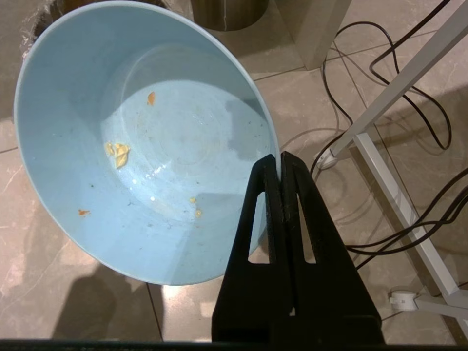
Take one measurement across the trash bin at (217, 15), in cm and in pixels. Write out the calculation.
Physical size ≈ 17.4 cm
Endpoints: (193, 15), (262, 15)
Size in pixels = 262 − 193 = 69 px
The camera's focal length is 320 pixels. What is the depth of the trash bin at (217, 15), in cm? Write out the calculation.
Distance = focal length × physical size / size in pixels = 320 × 17.4 / 69 = 80.7 cm
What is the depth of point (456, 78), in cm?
83.5
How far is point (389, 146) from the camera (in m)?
0.760
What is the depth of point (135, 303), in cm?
61.6
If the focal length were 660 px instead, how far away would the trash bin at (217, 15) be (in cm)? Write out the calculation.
Distance = focal length × physical size / size in pixels = 660 × 17.4 / 69 = 166.4 cm
